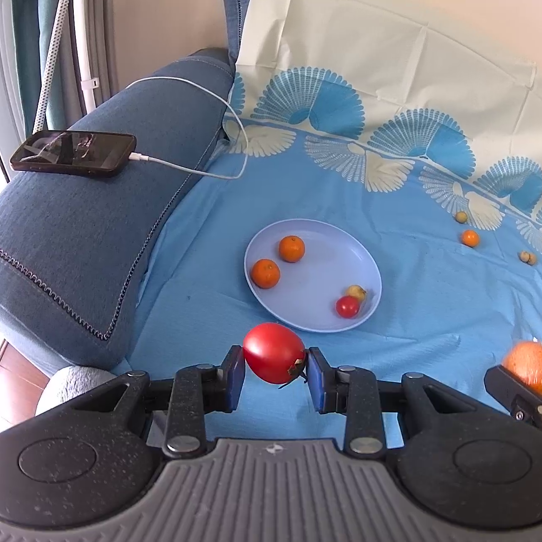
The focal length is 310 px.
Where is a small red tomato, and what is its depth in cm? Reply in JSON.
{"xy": [347, 307], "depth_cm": 39.1}
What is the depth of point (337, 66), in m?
0.551
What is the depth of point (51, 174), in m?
0.263
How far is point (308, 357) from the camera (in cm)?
13.9
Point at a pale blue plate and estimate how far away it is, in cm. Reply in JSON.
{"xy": [319, 254], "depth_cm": 45.9}
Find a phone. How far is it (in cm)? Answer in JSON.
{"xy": [73, 152], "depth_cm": 27.8}
